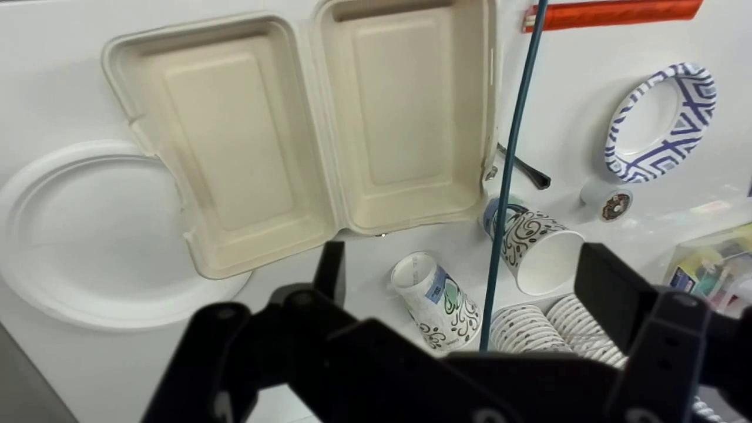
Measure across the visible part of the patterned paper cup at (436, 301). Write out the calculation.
Real size ≈ 7.2 cm
Endpoints: (415, 322), (457, 283)
Apparent size = √((457 − 415)² + (322 − 283)²) = 57 px
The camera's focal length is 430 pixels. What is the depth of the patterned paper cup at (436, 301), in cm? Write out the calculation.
Depth = focal length × real size / apparent size = 430 × 7.2 / 57 = 54.3 cm
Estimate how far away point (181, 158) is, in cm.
39.0
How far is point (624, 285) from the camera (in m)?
0.129
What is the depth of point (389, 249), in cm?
54.6
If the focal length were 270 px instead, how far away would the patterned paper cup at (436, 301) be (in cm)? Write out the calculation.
Depth = focal length × real size / apparent size = 270 × 7.2 / 57 = 34.1 cm
